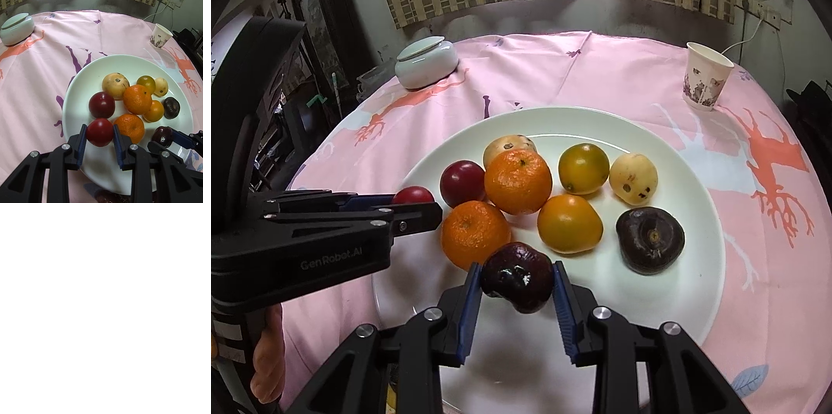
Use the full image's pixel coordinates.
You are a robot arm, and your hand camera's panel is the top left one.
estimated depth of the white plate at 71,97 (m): 0.149
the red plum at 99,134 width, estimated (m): 0.029
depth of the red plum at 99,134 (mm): 104
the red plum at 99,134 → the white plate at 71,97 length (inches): 2.8
